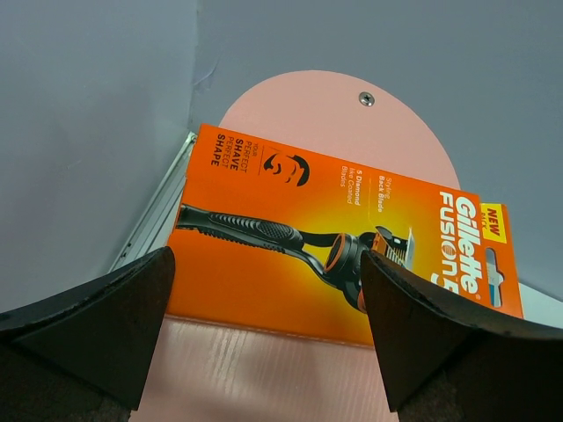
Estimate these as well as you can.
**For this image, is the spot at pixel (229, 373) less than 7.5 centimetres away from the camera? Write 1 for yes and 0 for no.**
0

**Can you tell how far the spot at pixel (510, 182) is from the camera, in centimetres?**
approximately 46.7 centimetres

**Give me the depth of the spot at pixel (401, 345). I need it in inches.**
approximately 3.9 inches

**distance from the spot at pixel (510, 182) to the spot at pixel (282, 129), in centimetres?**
approximately 39.4 centimetres

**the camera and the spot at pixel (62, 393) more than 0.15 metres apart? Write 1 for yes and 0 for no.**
0

